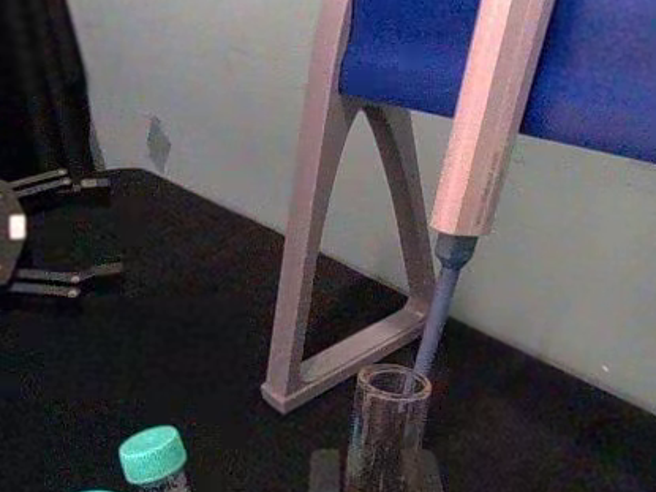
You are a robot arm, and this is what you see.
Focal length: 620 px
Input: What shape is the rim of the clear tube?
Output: Round, like a ring
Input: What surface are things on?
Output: They are on a black surface next to a pale wall.
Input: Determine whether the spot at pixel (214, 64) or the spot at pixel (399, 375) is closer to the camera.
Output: the spot at pixel (399, 375)
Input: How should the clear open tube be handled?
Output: Grip it gently by the sides and keep it upright so that it doesn't crack or spill.
